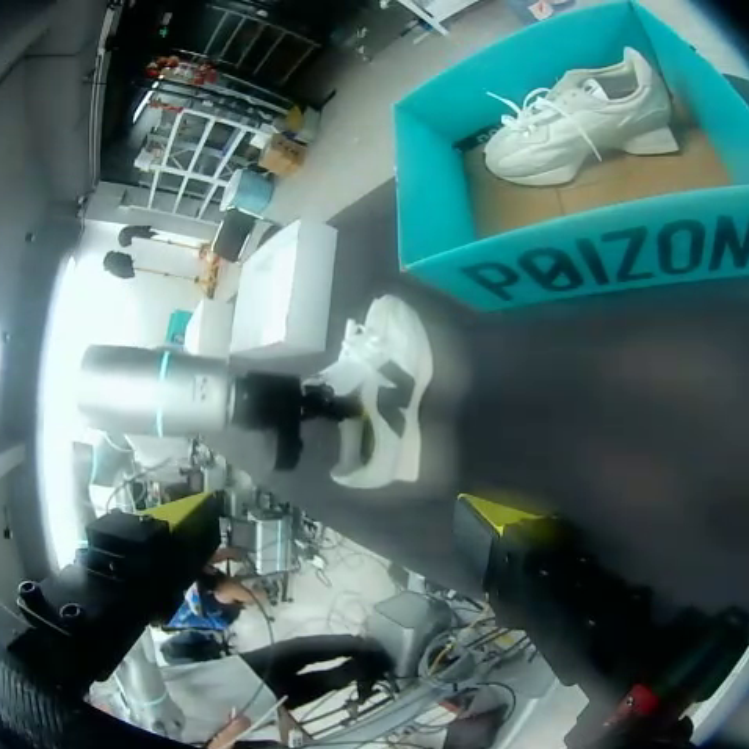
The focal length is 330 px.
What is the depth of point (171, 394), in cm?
31.3
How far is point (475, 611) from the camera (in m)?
0.914
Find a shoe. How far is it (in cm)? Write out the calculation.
Position in the image: (384, 367)
Opposite edges: (375, 301), (375, 488)
Apparent span = 488 − 301 = 187 px
Actual span ≈ 27.7 cm
Distance = focal length × actual span / apparent span = 330 × 27.7 / 187 = 48.9 cm
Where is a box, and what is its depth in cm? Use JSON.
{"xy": [282, 157], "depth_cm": 269.3}
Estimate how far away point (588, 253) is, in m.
0.205
